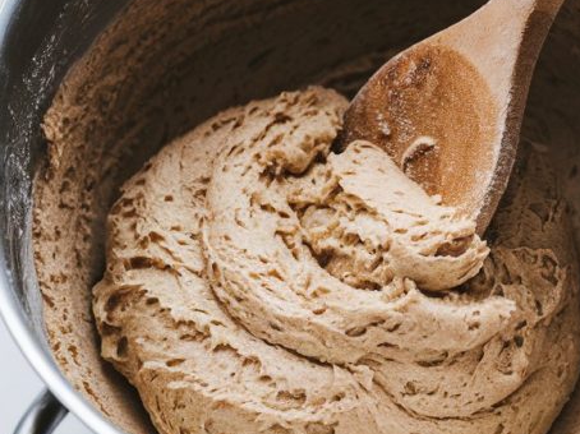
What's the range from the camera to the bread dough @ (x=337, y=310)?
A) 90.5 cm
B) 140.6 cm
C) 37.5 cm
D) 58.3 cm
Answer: D
